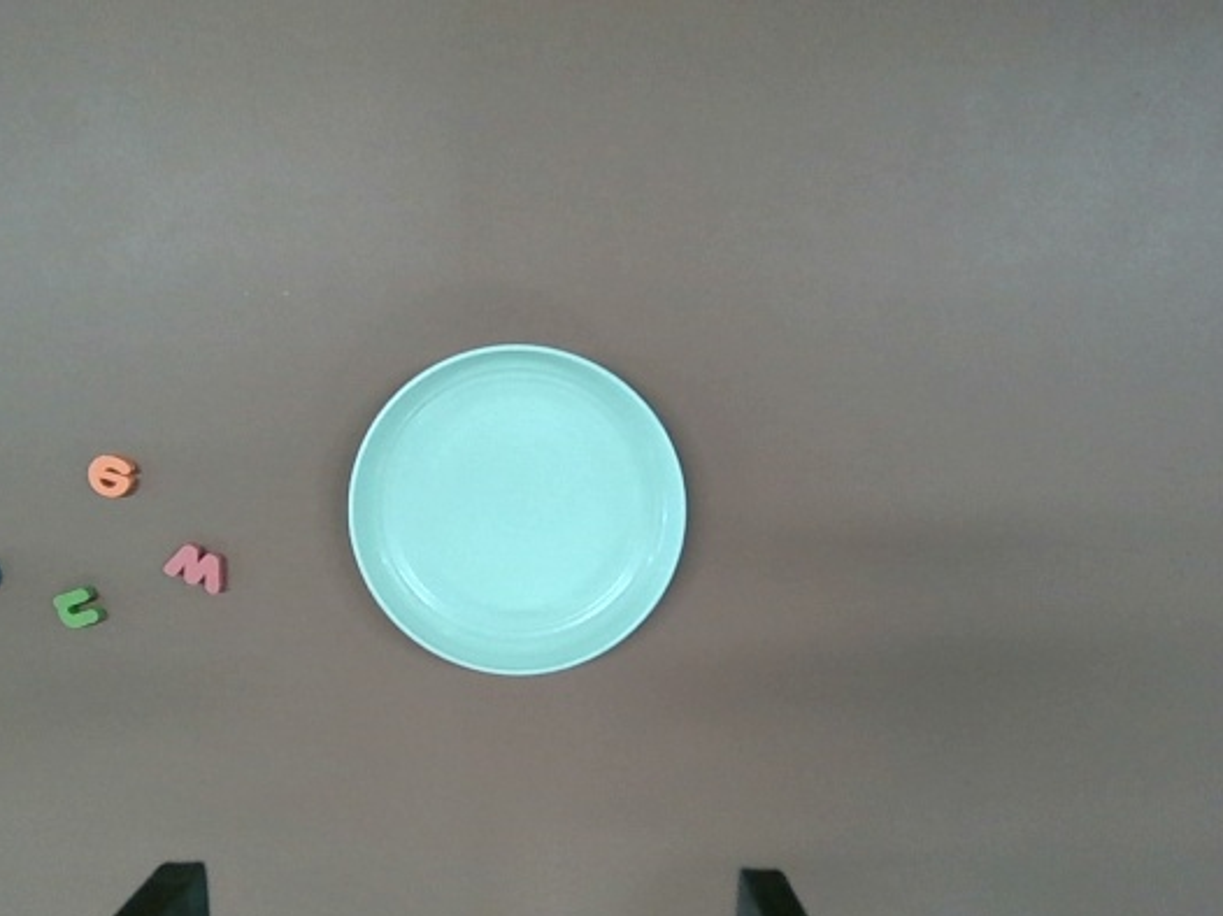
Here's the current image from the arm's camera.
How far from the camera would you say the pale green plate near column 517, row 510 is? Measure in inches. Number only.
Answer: 21.7
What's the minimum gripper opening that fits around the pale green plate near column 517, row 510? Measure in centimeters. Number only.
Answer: 20.0
